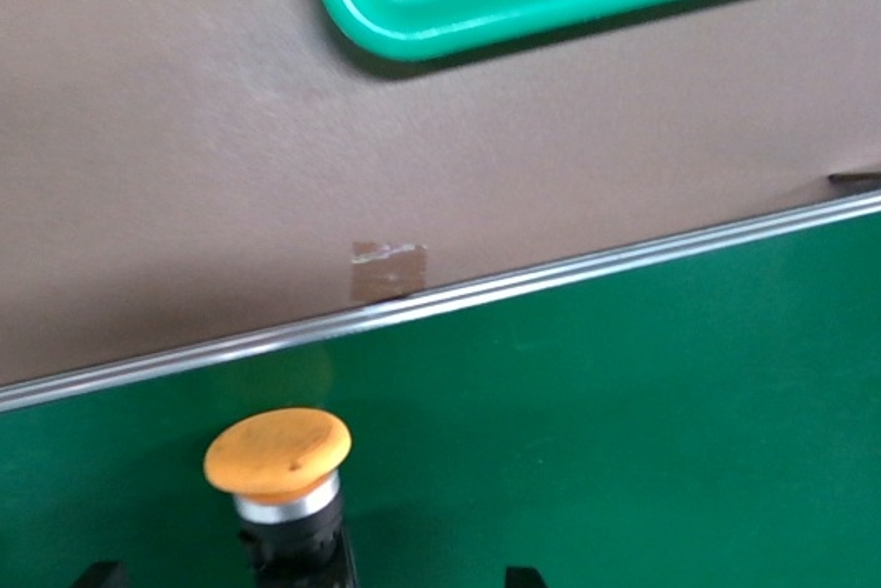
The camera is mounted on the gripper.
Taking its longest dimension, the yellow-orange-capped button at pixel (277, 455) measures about 4 cm.
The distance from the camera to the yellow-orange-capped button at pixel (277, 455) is 17 cm.
